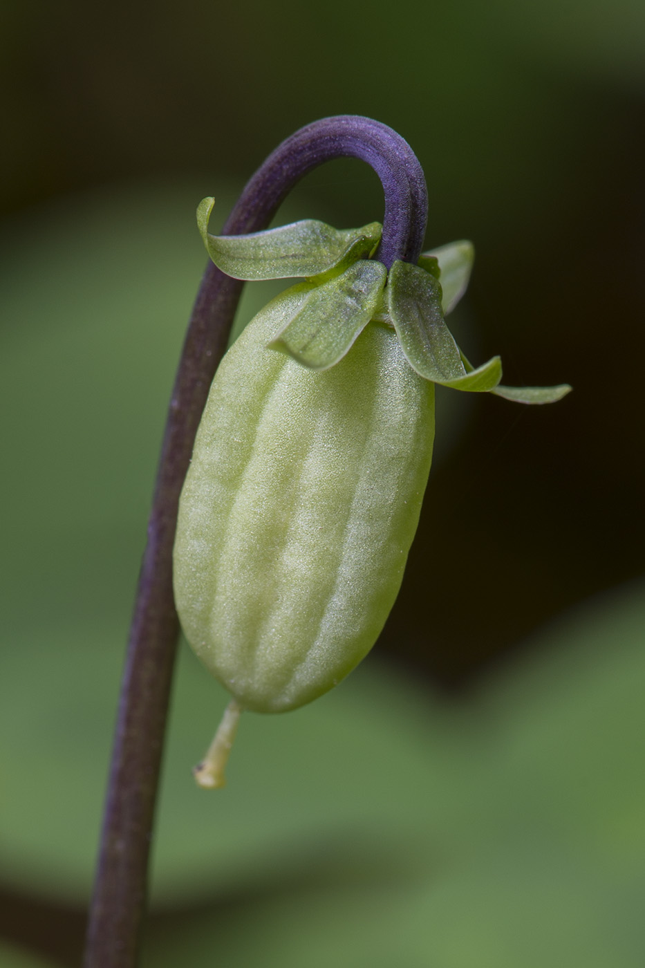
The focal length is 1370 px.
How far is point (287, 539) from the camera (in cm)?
3.6
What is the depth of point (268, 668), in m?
0.037
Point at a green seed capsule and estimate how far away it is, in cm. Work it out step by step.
Location: (299, 514)
Endpoints: (250, 709), (372, 322)
Size in the image = √((372 − 250)² + (709 − 322)²) = 406 px
Actual size ≈ 1.0 cm
Depth = focal length × actual size ÷ size in the image = 1370 × 1.0 ÷ 406 = 3.4 cm
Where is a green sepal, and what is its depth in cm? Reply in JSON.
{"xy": [285, 247], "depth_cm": 3.6}
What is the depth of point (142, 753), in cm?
4.3
